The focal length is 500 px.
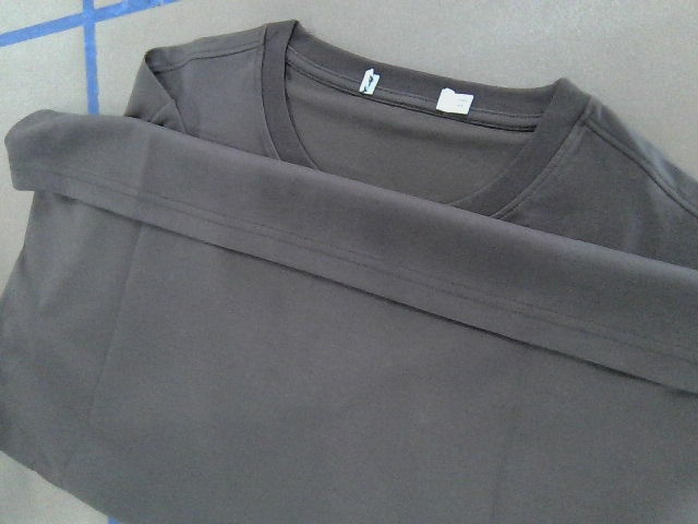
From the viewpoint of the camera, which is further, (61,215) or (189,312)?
(61,215)

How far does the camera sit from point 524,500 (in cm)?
28.5

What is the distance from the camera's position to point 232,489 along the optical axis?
1.076ft

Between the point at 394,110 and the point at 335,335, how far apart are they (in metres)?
0.142

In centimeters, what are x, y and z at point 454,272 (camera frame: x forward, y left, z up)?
(29.6, -6.1, -0.7)

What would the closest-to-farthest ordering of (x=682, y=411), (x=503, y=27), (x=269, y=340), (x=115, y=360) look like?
(x=682, y=411), (x=503, y=27), (x=269, y=340), (x=115, y=360)

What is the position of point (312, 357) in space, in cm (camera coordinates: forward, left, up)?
(31.7, 2.4, -6.1)

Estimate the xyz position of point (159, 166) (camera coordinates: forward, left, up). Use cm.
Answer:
(34.8, 13.1, 6.5)

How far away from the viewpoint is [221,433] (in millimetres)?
331

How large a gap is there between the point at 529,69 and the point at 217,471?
31.4cm

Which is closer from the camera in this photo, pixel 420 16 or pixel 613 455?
pixel 613 455

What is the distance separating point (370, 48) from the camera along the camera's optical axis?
31.1 cm

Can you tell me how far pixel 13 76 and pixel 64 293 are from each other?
0.566 feet

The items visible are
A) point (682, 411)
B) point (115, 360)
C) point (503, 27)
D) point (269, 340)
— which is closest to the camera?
point (682, 411)

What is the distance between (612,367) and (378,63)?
0.722 ft

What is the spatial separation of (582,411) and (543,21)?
219 millimetres

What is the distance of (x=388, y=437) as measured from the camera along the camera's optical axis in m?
0.304

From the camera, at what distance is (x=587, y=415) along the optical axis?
27.7cm

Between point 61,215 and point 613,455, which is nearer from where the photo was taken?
point 613,455

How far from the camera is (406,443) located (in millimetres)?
302

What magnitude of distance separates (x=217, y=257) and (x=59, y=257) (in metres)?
0.130

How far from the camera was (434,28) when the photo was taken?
0.301 metres

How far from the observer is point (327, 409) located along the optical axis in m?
0.314
